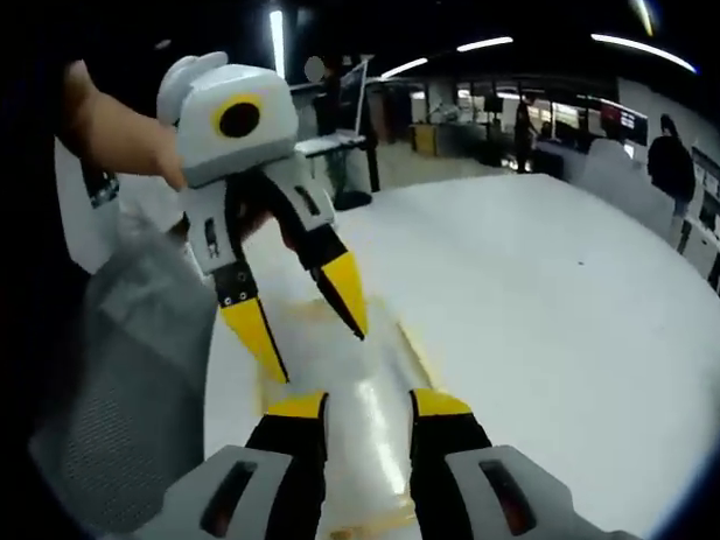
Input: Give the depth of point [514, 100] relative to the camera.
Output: 2992 millimeters
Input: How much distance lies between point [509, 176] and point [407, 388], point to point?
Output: 882 millimeters
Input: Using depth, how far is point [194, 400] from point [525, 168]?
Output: 4616 millimeters
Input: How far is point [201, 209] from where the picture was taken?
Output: 129 millimeters
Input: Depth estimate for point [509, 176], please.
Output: 756 millimeters
